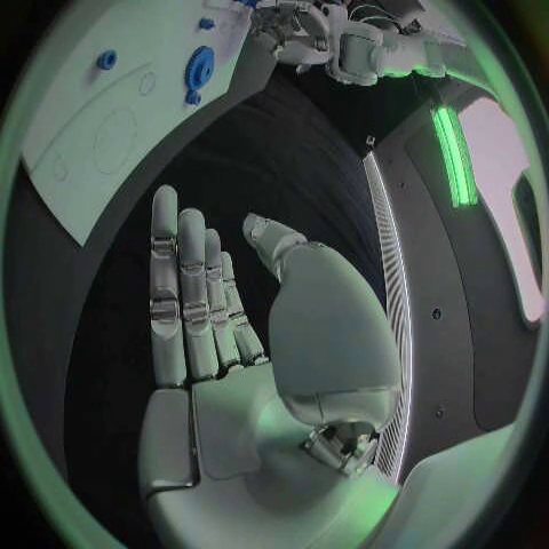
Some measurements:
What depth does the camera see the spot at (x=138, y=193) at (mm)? 200 mm
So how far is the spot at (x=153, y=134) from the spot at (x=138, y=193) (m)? 0.093 m
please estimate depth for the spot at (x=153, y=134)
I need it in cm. 15.1 cm
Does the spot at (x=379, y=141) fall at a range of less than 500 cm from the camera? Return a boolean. True
